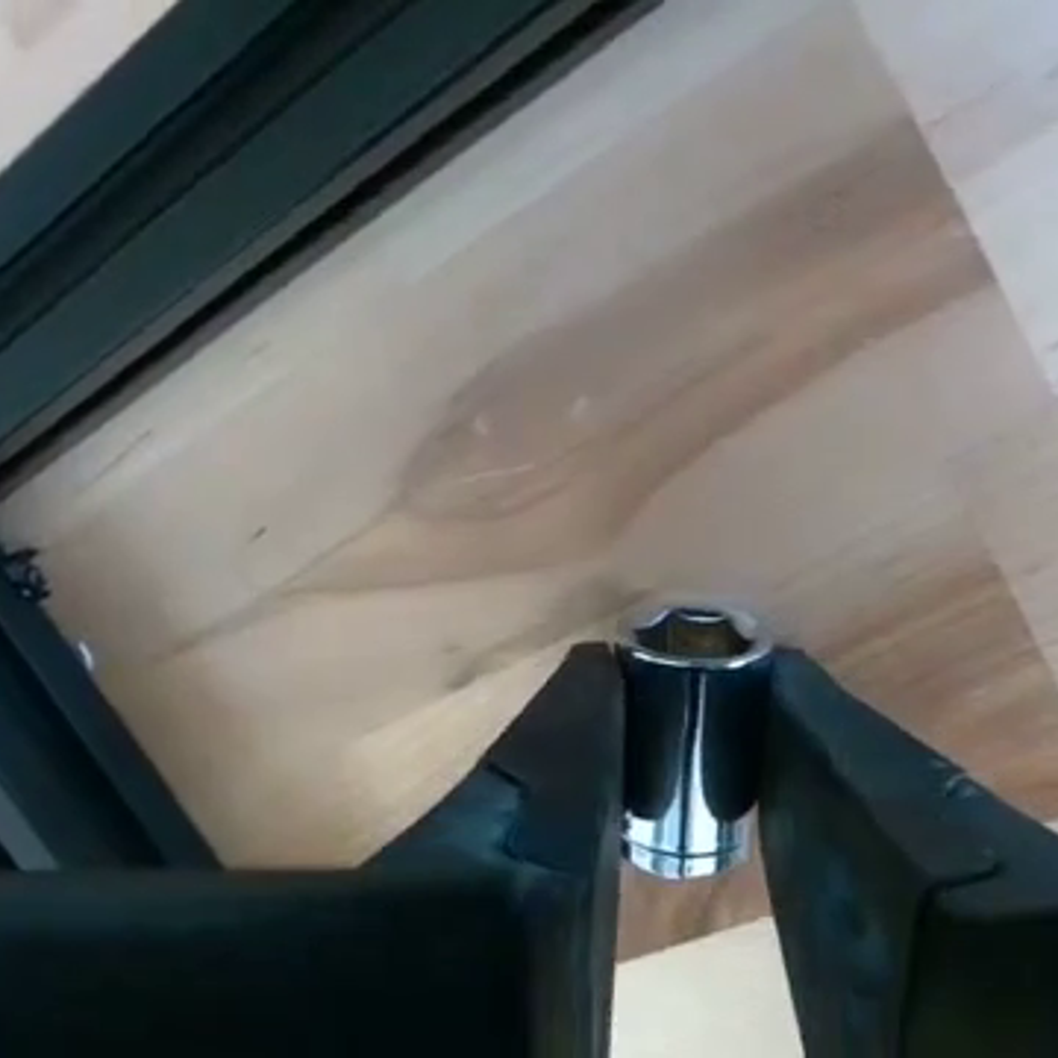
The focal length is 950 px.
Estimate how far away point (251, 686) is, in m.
0.122
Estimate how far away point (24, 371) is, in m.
0.102
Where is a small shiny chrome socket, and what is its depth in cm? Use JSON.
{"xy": [689, 736], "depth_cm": 9.2}
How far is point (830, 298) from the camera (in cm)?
9.0
